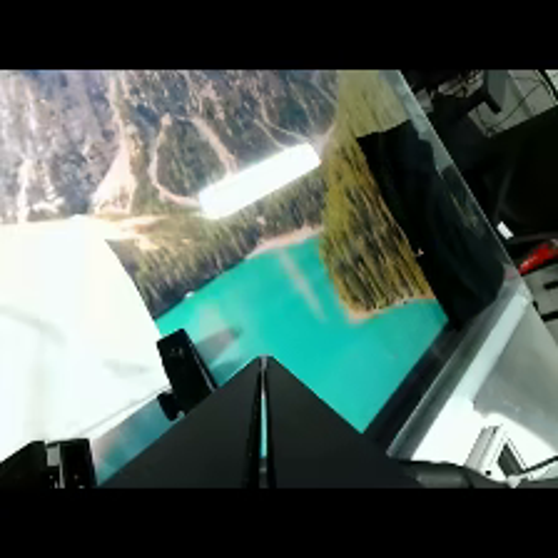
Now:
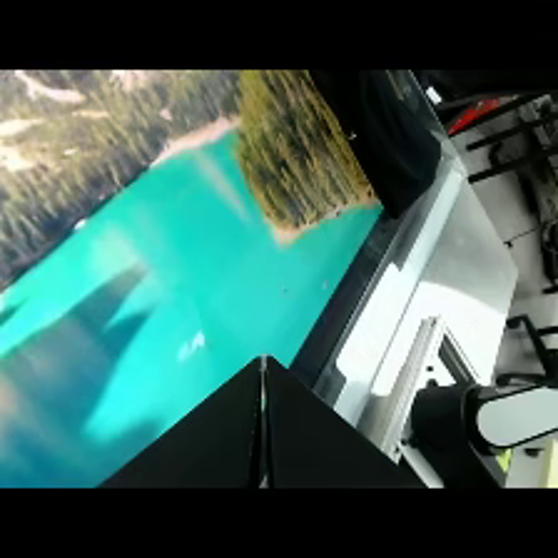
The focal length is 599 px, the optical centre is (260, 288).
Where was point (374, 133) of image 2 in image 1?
[440, 250]
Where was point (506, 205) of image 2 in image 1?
out of view
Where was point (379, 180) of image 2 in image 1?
[442, 290]
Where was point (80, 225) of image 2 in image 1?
[189, 295]
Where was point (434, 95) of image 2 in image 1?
[504, 230]
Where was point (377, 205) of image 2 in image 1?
[441, 311]
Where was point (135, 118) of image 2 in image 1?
[237, 220]
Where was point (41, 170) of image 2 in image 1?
[163, 252]
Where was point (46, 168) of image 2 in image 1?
[167, 251]
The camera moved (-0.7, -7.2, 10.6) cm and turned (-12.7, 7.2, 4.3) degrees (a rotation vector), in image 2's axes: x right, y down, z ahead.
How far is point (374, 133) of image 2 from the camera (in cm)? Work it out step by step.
In image 1: (440, 250)
Lens distortion: small
Corrected for the turn = (440, 250) rotated by (12.7, -7.2, -4.3) degrees = (358, 105)
Parallax in y = 105 − 133 = -28 px
Pixels from centre = 105 − 288 = -183 px
Depth = (focal length × move down − pixels from centre × move ahead) / parallax = (599 × (-7.2) − (-183) × 10.6) / (-28) = (-4312.8 − (-1939.8)) / (-28) = -2373 / (-28) = 84.8 cm
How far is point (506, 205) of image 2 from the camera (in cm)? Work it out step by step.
In image 1: out of view, so can't triangulate
Depth by eye ≈ 313.9 cm
